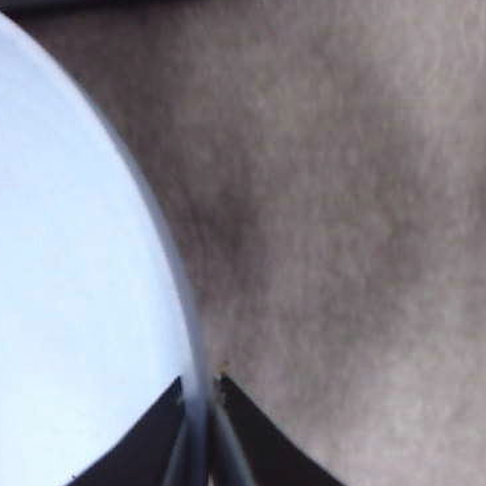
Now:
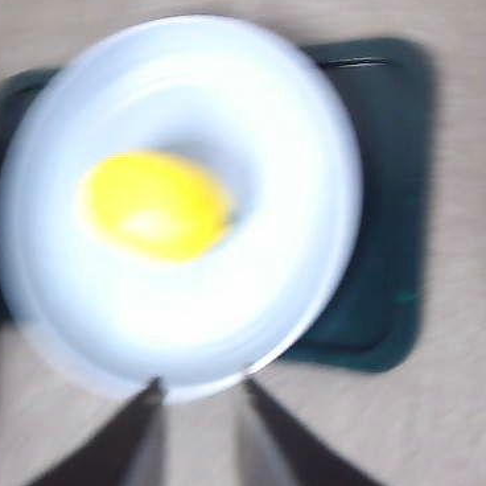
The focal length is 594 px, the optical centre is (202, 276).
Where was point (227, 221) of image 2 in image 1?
out of view
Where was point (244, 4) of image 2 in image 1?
out of view
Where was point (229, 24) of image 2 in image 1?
out of view
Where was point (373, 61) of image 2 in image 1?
out of view
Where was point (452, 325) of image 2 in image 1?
out of view
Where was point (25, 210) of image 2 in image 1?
out of view
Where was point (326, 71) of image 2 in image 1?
out of view
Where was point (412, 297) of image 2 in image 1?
out of view
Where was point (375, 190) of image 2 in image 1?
out of view
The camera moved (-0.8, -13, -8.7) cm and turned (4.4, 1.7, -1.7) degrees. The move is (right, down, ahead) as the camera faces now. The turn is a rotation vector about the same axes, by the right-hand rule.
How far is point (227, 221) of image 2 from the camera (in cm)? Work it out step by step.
Same point in image 1: out of view, so can't triangulate
Depth ≈ 30.8 cm
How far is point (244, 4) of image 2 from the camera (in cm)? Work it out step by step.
Same point in image 1: out of view, so can't triangulate
Depth ≈ 32.3 cm
